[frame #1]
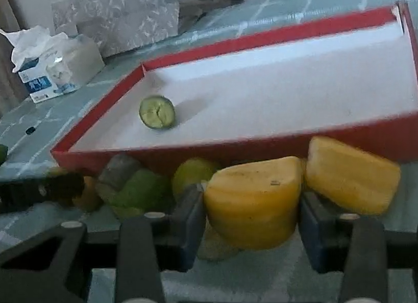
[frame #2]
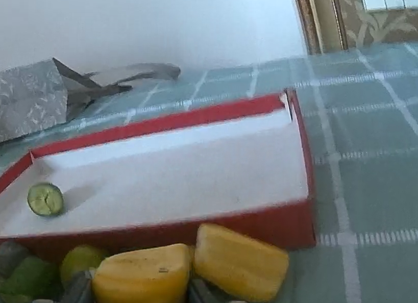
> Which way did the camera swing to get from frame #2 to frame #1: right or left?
Left.
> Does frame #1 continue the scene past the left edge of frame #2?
Yes.
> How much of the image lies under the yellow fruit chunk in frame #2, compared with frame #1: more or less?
Less.
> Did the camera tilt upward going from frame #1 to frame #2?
Yes.
